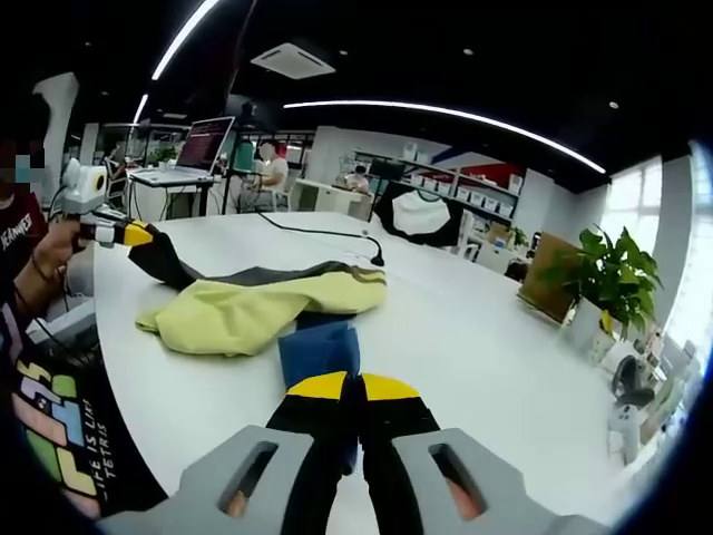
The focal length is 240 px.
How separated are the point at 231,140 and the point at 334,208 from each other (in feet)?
6.727

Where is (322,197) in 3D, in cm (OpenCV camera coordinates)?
(-49.2, -110.2, 361.8)

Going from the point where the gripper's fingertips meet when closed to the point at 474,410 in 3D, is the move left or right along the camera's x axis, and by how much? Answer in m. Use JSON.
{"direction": "right", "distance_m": 0.128}

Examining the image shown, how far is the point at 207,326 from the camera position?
0.206 metres

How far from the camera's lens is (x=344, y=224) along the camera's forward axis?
40.04 inches

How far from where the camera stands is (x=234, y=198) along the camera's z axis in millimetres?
2148

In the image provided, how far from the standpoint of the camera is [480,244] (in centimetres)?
254.4

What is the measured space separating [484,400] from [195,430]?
1.009 ft

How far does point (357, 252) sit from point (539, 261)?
639mm

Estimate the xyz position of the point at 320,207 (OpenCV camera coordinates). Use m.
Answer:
(-0.531, -0.949, 3.671)

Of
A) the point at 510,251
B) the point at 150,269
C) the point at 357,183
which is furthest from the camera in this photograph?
the point at 357,183

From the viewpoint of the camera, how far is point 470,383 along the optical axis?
0.253 metres

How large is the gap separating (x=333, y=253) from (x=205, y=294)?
400 mm

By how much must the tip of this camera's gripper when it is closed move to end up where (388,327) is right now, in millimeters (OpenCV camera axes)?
(42, 36, 220)

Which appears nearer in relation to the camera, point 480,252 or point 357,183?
point 480,252

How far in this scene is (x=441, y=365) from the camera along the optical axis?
283mm

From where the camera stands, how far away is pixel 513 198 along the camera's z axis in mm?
3890

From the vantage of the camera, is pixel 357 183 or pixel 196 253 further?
pixel 357 183

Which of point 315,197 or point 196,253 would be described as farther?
point 315,197

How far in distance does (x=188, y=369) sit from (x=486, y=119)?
4.090 m

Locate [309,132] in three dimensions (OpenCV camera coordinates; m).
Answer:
(-1.276, -3.894, 5.909)

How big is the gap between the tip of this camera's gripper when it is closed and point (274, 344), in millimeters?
162

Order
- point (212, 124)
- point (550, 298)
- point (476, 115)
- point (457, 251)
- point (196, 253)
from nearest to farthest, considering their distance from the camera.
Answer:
point (196, 253)
point (550, 298)
point (212, 124)
point (457, 251)
point (476, 115)

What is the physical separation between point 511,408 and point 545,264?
2.068 ft

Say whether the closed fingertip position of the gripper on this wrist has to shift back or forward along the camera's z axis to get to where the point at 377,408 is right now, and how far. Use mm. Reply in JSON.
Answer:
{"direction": "back", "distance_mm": 53}

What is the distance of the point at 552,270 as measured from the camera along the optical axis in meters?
0.582

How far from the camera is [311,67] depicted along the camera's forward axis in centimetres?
235.1
